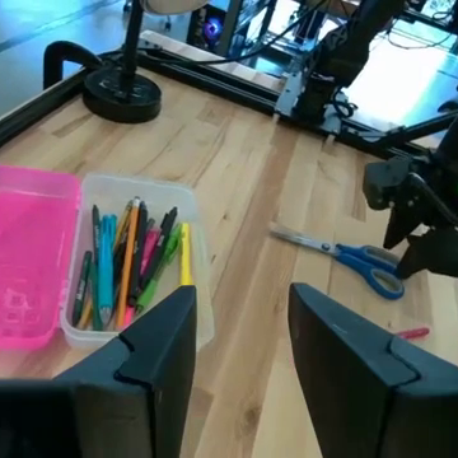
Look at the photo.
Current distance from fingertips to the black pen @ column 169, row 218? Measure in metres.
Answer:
approx. 0.384 m
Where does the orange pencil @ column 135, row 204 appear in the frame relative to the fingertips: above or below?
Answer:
above
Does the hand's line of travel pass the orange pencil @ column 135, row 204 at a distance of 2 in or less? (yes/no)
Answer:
no
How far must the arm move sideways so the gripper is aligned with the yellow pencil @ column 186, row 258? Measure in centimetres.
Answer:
left: 3.4 cm
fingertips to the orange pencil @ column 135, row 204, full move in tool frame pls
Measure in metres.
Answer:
left: 0.095 m, down: 0.077 m and forward: 0.366 m
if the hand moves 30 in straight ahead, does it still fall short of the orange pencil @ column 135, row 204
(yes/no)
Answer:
no
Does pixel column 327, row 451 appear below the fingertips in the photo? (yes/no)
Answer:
yes
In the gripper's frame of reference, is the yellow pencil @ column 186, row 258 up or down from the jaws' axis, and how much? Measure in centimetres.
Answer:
down: 12.4 cm
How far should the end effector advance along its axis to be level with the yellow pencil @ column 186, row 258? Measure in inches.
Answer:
approx. 12.4 in
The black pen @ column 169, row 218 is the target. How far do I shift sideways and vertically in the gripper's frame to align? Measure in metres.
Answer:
left: 0.056 m and down: 0.095 m
